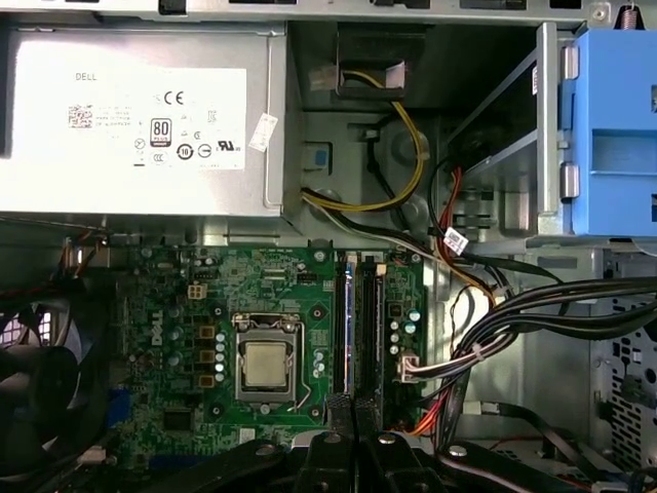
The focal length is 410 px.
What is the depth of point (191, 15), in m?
0.162
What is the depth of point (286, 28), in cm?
16.9
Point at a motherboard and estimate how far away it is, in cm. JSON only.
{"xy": [238, 338], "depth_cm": 30.1}
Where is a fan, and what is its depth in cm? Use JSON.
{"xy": [53, 380], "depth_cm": 20.8}
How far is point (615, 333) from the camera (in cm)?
20.1
